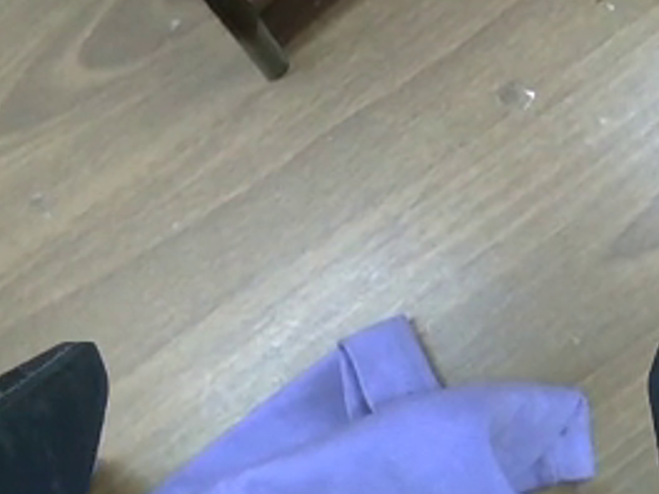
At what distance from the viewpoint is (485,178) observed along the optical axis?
0.292 metres

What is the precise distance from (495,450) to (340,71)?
0.128 meters

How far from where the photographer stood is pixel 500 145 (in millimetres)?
292

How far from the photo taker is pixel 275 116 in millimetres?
305

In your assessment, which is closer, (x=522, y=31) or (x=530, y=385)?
(x=530, y=385)

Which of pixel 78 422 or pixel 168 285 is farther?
pixel 168 285

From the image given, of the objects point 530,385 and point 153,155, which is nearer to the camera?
point 530,385

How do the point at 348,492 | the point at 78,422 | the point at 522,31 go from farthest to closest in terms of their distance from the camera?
the point at 522,31
the point at 348,492
the point at 78,422

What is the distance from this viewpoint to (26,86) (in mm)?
320

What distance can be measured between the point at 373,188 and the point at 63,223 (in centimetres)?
9.7

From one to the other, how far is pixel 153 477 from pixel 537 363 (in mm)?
120

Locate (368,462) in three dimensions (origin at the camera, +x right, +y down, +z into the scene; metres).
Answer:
(0.010, 0.055, 0.249)

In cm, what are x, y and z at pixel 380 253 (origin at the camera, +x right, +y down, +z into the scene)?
(1.6, 0.2, 29.5)

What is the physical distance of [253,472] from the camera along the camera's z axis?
0.259 meters

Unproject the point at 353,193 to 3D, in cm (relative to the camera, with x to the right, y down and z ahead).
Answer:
(0.8, -1.6, 29.8)

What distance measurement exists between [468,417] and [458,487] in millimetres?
17

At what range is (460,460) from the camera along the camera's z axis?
0.781 ft

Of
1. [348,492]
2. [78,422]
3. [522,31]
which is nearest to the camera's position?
[78,422]

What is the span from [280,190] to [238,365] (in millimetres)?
54

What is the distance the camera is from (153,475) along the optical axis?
298 mm

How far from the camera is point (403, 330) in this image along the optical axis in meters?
0.269

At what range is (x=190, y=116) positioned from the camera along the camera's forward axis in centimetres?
30.9

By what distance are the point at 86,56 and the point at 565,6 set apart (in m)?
0.151
